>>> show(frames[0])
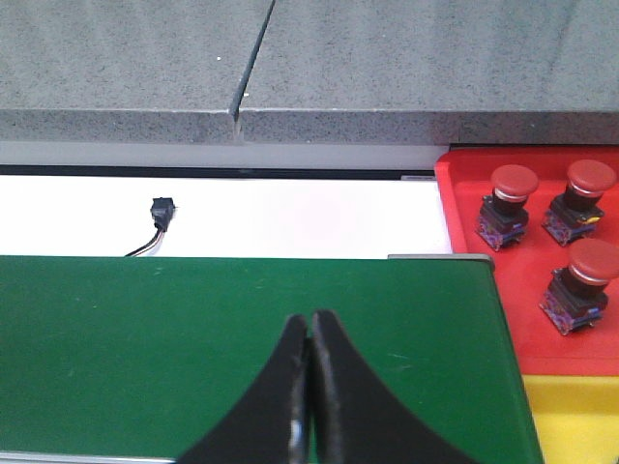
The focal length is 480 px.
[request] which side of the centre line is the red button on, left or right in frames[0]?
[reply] right
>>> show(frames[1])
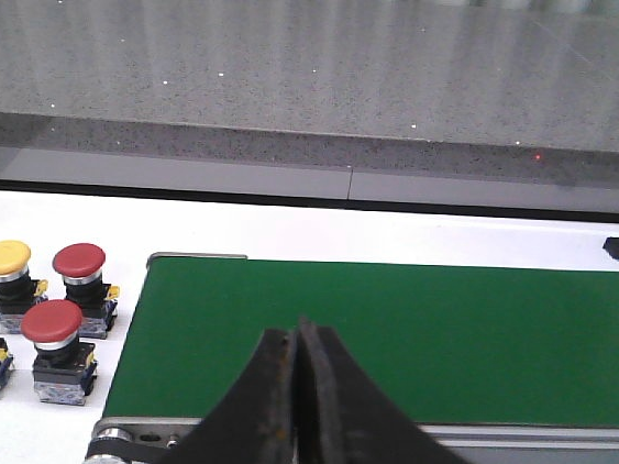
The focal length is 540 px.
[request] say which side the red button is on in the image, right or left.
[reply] left
